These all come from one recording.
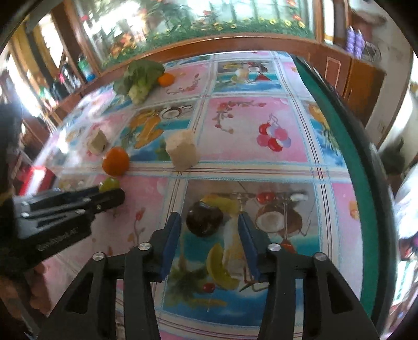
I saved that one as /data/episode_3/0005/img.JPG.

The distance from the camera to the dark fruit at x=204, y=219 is 0.113 m.
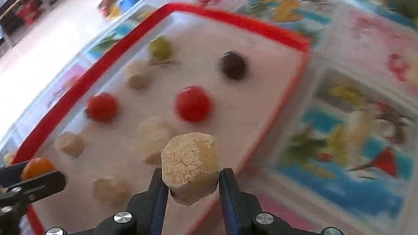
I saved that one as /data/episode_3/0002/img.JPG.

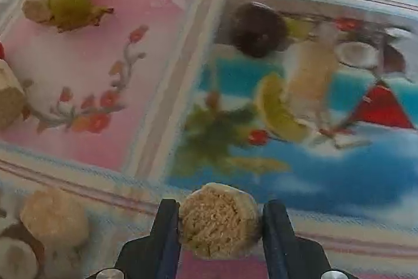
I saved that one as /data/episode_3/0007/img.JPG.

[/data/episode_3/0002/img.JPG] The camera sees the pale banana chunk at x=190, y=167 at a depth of 0.107 m.
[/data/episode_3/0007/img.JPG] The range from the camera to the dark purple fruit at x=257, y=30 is 0.170 m.
